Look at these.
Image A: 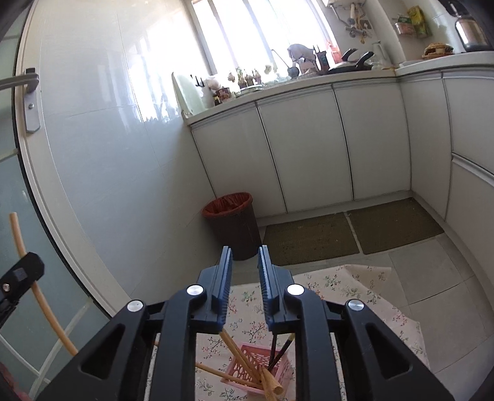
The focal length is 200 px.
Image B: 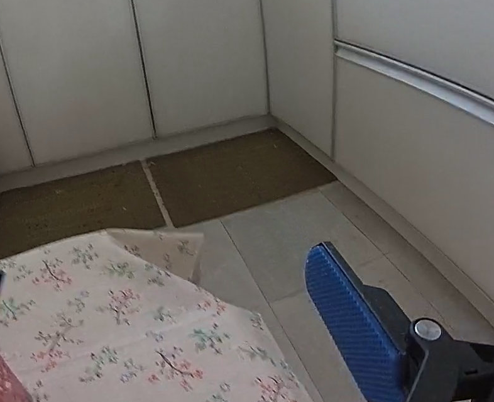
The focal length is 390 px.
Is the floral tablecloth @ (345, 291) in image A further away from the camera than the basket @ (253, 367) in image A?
Yes.
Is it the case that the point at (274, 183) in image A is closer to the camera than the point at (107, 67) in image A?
No.
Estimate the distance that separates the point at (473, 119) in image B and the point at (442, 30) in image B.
It's about 15.3 centimetres.
